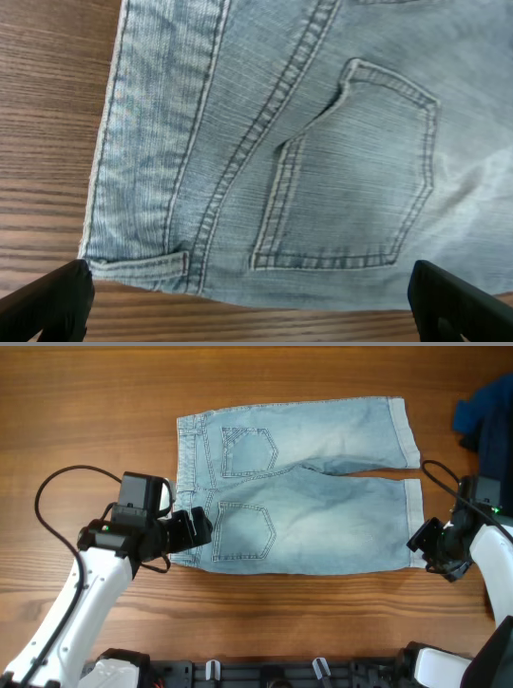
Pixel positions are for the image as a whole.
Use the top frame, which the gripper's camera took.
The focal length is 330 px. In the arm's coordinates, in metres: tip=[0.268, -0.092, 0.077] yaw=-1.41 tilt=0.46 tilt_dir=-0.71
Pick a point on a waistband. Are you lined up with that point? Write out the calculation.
Waistband: at (157, 121)
Going straight down, the gripper lands at: (198, 204)
Gap right in the image ≈ -0.018 m
Gap up in the image ≈ 0.042 m
Image right, in the arm's axes = (cos(yaw), sin(yaw)) = (cos(-1.41), sin(-1.41)) = (0.160, -0.987)
Image up, in the arm's axes = (-sin(yaw), cos(yaw)) = (0.987, 0.160)
Move = gap right × image right + gap up × image up = -0.018 × (0.160, -0.987) + 0.042 × (0.987, 0.160) = (0.039, 0.024) m
New position = tip + move = (0.268, -0.092) + (0.039, 0.024) = (0.307, -0.068) m
Length of the move = √(0.039² + 0.024²) = 0.046 m
Lined up (within 0.02 m)? 0.046 ≥ 0.02, so no
